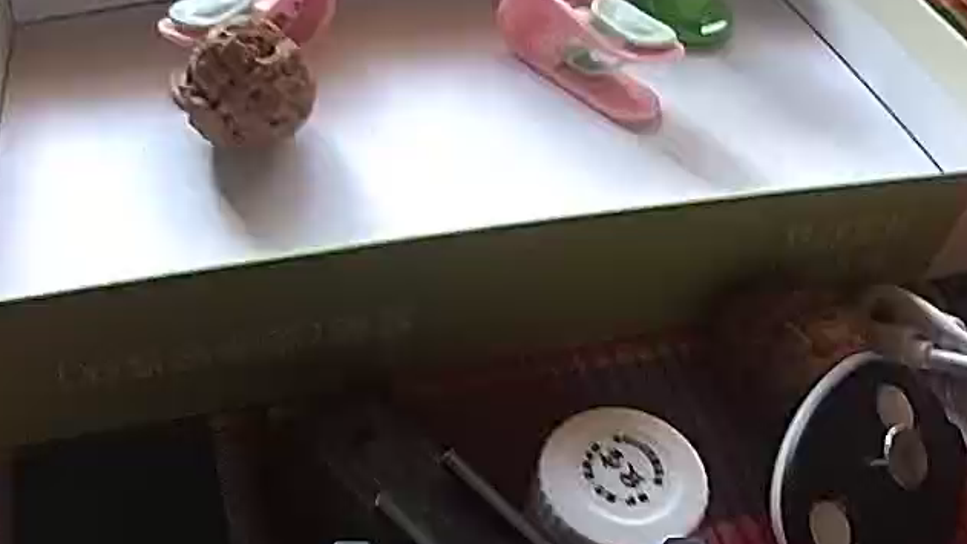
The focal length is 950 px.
Query: Who is nearer to the camera, the walnut at pixel (247, 88) or the pink clip at pixel (578, 32)?
A. the walnut B. the pink clip
Result: A
Query: Set the gripper width for the walnut at pixel (247, 88): how wide is it?
A. 1.1 inches B. 0.3 inches C. 0.5 inches
Result: A
